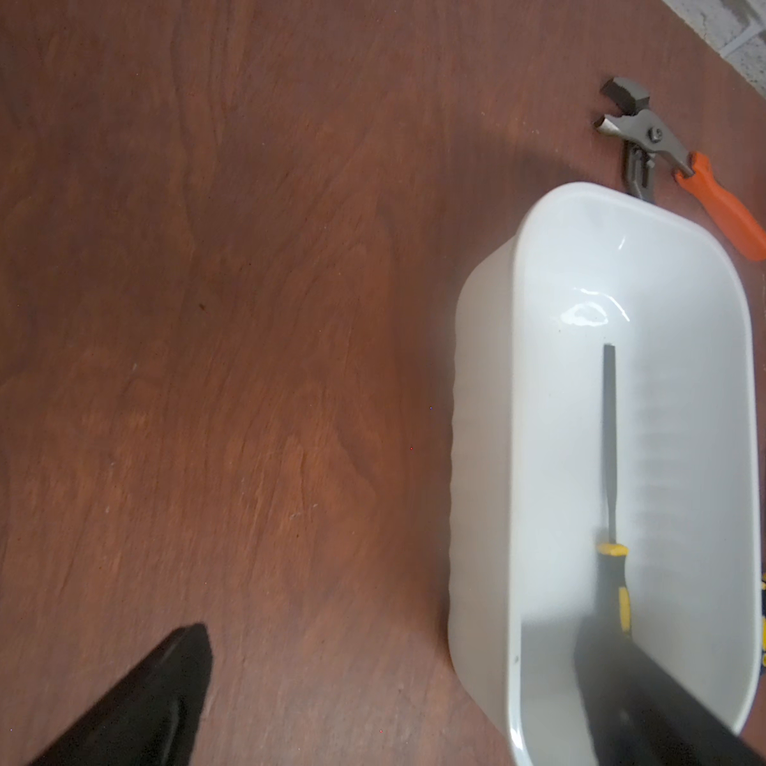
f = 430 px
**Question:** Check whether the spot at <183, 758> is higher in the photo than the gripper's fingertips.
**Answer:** No.

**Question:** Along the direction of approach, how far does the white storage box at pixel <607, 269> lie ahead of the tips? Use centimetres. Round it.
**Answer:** About 20 cm.

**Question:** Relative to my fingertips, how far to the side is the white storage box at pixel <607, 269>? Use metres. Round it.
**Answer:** 0.13 m to the right.

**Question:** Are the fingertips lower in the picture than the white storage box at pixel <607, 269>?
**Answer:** Yes.

